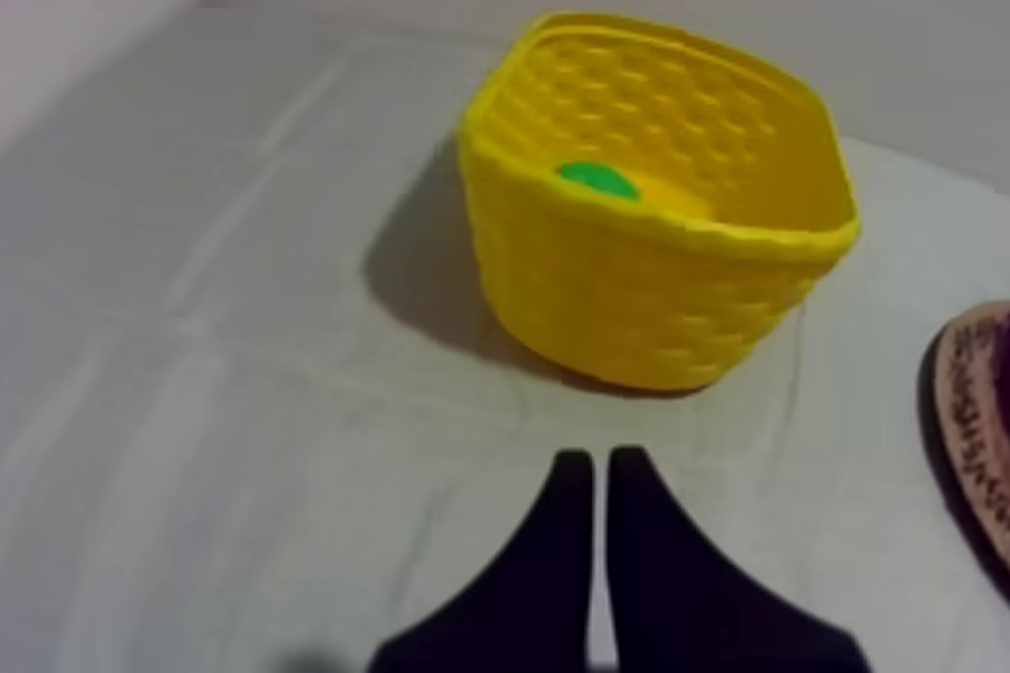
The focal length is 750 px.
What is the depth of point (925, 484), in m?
0.382
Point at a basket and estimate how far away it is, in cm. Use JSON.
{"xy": [639, 287], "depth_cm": 32.1}
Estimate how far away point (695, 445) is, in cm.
37.0
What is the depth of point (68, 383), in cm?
29.7
